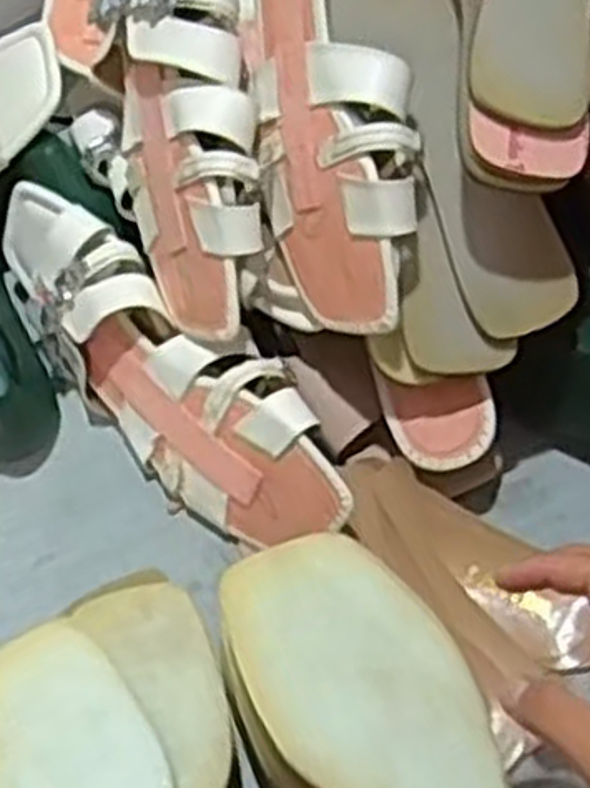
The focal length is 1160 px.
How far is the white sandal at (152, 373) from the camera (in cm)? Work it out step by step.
Edge pixels: (16, 185), (330, 532)
Actual size ≈ 26.9 cm
Apparent size = √((330 - 16)² + (532 - 185)²) = 468 px
Depth = focal length × actual size / apparent size = 1160 × 26.9 / 468 = 66.7 cm
